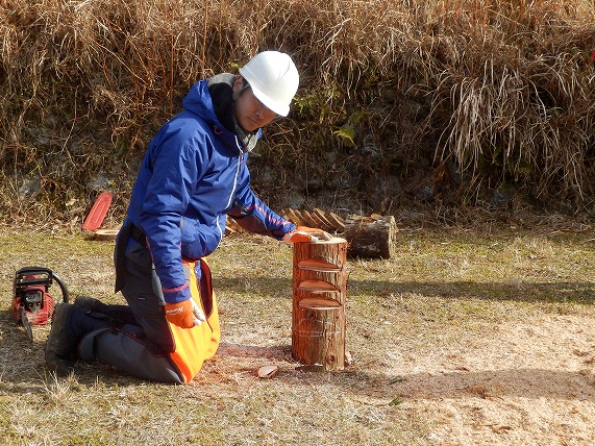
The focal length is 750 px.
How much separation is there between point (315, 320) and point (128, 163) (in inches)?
174

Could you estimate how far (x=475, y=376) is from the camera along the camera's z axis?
164 inches

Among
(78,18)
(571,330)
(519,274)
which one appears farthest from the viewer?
(78,18)

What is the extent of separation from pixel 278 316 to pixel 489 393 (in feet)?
5.59

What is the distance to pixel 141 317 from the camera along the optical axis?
12.6ft

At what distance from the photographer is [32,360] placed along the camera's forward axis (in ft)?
13.7

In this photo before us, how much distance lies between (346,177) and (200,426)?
497cm

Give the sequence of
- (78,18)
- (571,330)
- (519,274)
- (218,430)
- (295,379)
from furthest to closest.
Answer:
1. (78,18)
2. (519,274)
3. (571,330)
4. (295,379)
5. (218,430)

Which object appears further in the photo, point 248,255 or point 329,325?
point 248,255

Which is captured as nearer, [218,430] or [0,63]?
[218,430]

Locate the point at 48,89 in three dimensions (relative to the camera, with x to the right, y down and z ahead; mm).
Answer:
(-2587, -1391, 7802)

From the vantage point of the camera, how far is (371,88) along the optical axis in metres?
8.08

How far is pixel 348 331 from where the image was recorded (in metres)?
4.86

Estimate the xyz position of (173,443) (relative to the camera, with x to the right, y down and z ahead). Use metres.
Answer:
(-0.54, 0.96, 3.27)

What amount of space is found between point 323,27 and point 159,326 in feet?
16.8

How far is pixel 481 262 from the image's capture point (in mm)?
6641

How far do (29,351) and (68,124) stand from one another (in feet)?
13.4

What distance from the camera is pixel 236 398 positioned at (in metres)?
3.78

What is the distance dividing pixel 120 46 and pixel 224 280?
129 inches

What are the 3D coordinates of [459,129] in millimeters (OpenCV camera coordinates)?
(1672, -965, 7824)

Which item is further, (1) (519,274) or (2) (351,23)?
(2) (351,23)

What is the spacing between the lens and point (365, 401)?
3780mm

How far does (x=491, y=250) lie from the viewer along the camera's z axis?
7.00m
